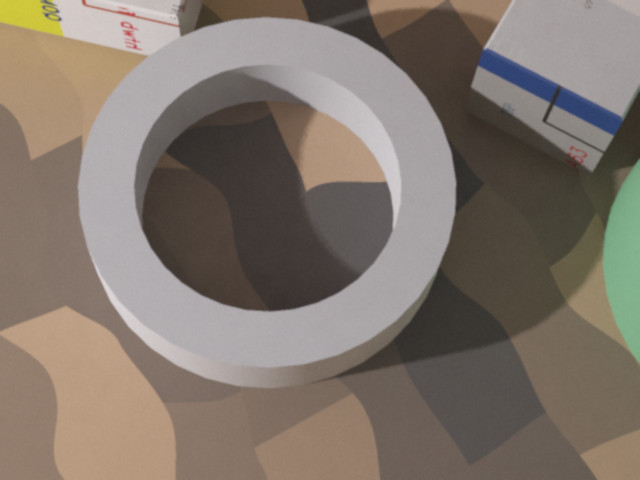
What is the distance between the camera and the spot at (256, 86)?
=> 39.5 centimeters
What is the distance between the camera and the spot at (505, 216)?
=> 39.4 centimeters
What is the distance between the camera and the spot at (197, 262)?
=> 38.5 centimeters
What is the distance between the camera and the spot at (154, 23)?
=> 38.6 centimeters
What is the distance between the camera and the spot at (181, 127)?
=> 39.6 centimeters
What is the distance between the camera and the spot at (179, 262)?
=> 38.5 centimeters
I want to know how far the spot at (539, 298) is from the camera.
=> 38.5 centimeters
